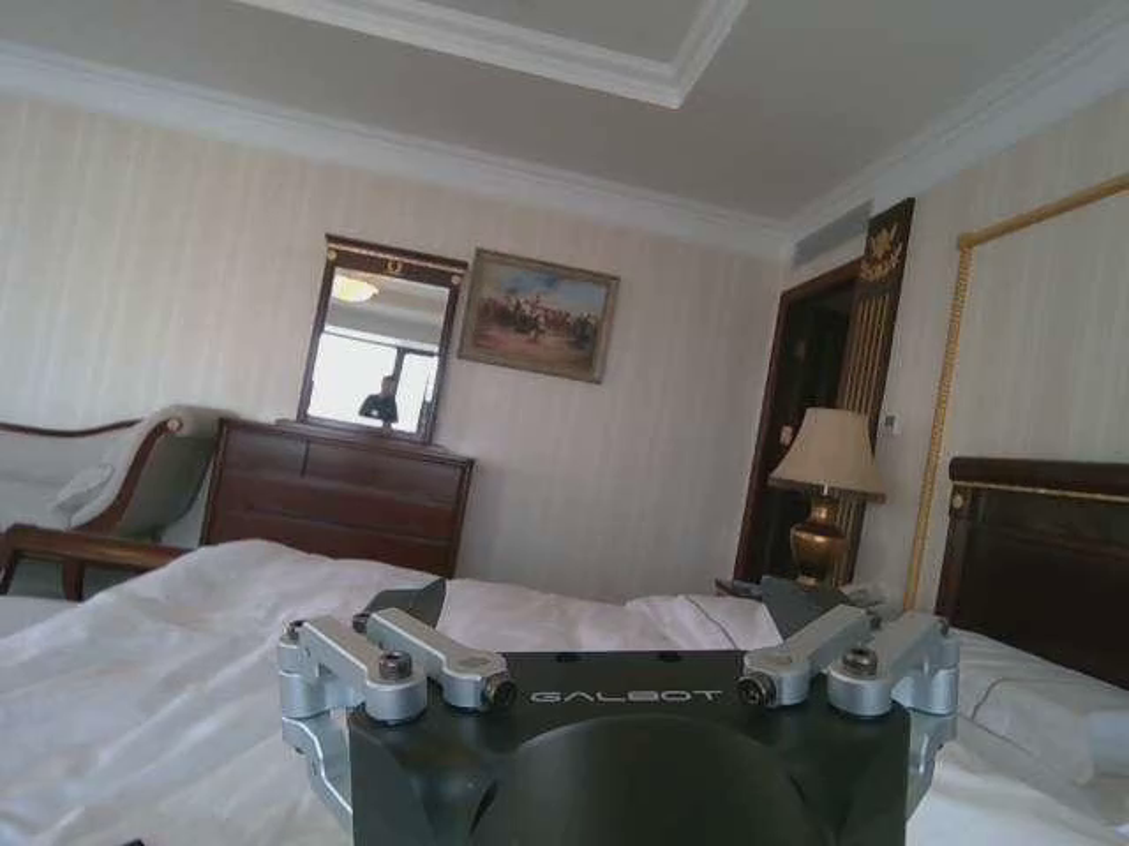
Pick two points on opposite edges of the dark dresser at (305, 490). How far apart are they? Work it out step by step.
Physical size ~ 111.6 cm
Endpoints: (212, 478), (462, 512)
Size in the image = sqrt((462 - 212)**2 + (512 - 478)**2) = 252 px
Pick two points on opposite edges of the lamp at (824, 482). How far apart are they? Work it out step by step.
Physical size ~ 55.4 cm
Endpoints: (808, 409), (841, 553)
Size in the image = sqrt((841 - 808)**2 + (553 - 409)**2) = 148 px
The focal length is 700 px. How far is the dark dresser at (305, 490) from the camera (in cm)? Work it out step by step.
Distance from the camera = focal length * physical size / size in the image = 700 * 111.6 / 252 = 310.0 cm
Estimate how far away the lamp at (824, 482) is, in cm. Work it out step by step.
Distance from the camera = focal length * physical size / size in the image = 700 * 55.4 / 148 = 262.0 cm
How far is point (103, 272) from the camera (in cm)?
341.6
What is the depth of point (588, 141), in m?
3.333
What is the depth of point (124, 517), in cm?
280.9
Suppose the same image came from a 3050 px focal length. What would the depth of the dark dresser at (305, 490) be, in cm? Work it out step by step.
Distance from the camera = focal length * physical size / size in the image = 3050 * 111.6 / 252 = 1350.7 cm
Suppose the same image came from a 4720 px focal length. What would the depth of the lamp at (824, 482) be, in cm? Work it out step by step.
Distance from the camera = focal length * physical size / size in the image = 4720 * 55.4 / 148 = 1766.8 cm
